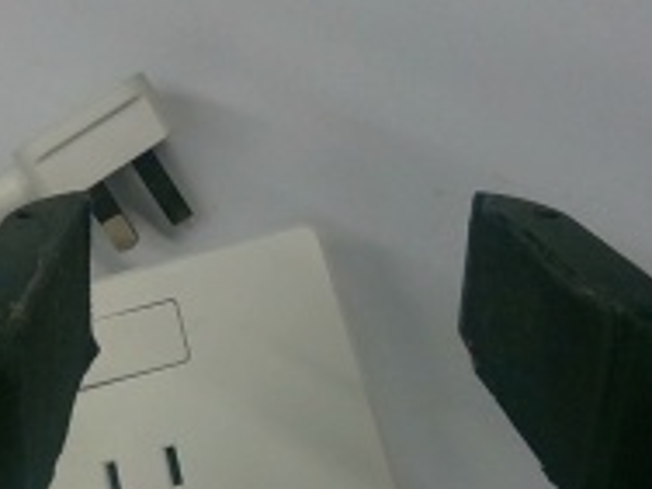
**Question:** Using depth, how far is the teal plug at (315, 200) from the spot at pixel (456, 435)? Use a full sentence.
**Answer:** I don't see the teal plug anywhere in the frame.

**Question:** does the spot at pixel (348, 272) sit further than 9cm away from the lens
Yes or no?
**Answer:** yes

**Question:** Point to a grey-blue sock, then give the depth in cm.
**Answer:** This photo doesn't show any grey-blue sock.

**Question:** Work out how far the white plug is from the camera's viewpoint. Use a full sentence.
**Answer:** The white plug sits 15.8cm from the camera.

